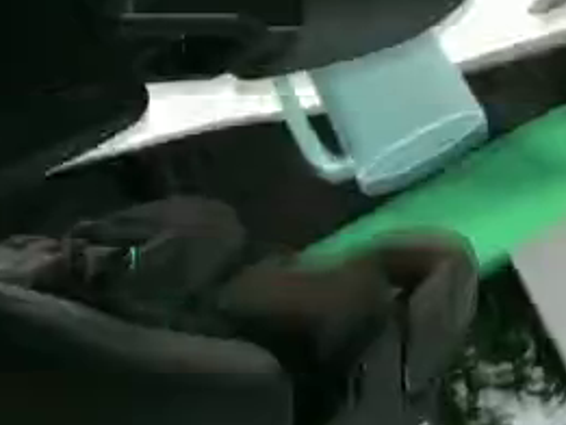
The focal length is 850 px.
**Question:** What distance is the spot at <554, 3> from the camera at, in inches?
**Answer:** 25.3

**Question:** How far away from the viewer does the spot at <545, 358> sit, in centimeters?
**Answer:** 407.3

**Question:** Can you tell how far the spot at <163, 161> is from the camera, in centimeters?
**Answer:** 82.4

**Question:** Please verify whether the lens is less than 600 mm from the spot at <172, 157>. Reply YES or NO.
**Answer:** NO.

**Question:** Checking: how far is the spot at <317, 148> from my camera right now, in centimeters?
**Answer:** 43.7

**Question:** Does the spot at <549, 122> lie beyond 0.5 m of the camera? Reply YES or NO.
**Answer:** YES.

